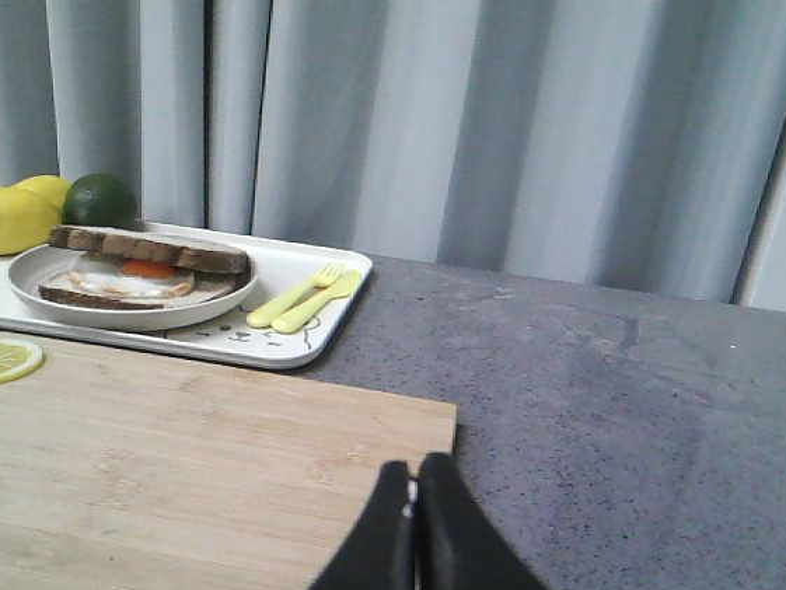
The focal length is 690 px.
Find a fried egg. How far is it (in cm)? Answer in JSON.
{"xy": [95, 273], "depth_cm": 56.2}
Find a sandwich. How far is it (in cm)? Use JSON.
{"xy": [126, 269], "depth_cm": 56.9}
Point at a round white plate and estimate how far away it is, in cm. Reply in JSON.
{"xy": [39, 262], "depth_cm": 59.7}
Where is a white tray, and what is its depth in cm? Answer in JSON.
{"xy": [220, 339], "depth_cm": 53.9}
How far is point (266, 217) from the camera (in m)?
0.802
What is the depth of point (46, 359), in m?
0.457
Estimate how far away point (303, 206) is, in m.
0.813
